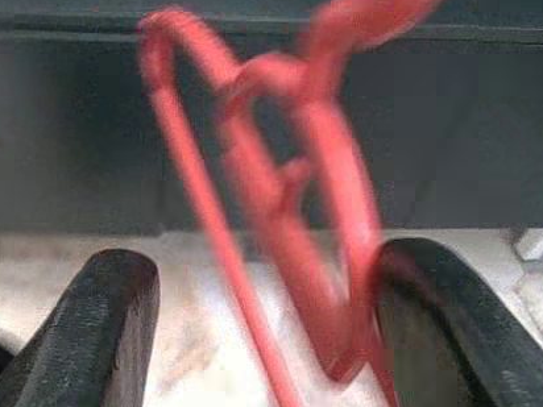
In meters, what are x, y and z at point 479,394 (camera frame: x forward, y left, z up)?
(0.062, -0.024, -0.022)

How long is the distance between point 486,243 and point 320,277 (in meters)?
1.074

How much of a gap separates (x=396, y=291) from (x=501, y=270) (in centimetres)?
106.9

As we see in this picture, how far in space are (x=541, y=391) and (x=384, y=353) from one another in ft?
0.124

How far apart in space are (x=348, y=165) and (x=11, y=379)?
82mm

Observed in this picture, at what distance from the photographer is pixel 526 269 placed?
107.4 centimetres

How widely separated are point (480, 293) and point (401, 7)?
0.172ft

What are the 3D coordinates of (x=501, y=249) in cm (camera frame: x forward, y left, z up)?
(109.7, -45.9, -9.4)

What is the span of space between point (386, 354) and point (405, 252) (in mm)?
19

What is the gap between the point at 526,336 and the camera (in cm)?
6.8

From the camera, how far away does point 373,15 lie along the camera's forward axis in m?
0.103

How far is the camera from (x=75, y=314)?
67 mm

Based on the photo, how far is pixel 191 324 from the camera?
2.955ft

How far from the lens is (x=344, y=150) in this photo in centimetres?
12.1

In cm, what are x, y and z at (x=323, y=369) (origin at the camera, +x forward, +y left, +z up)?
(11.3, -1.1, -3.6)

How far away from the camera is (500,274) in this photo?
1057mm

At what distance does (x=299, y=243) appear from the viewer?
0.129 meters

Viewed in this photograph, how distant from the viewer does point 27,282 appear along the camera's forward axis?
88.9 cm

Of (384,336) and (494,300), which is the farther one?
(384,336)
